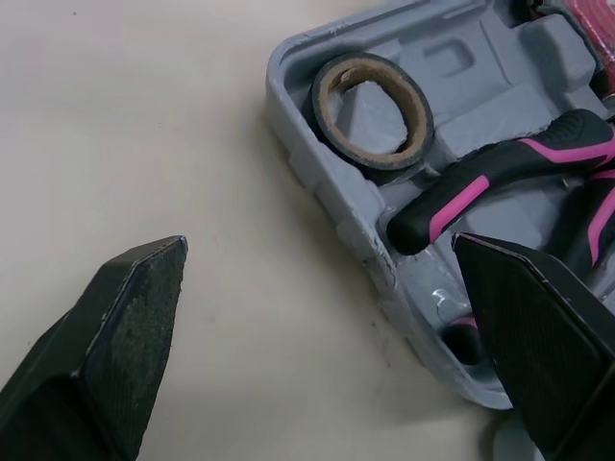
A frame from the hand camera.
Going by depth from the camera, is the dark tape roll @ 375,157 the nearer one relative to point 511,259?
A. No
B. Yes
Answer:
A. No
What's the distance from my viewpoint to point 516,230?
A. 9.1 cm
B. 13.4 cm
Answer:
B. 13.4 cm
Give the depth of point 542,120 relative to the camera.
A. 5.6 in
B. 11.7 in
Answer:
A. 5.6 in
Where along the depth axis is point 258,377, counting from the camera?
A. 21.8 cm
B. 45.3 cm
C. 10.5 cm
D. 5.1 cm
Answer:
C. 10.5 cm
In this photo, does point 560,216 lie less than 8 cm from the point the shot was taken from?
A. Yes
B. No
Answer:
B. No
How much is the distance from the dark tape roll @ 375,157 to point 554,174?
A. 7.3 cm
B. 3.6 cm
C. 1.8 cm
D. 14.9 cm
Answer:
A. 7.3 cm
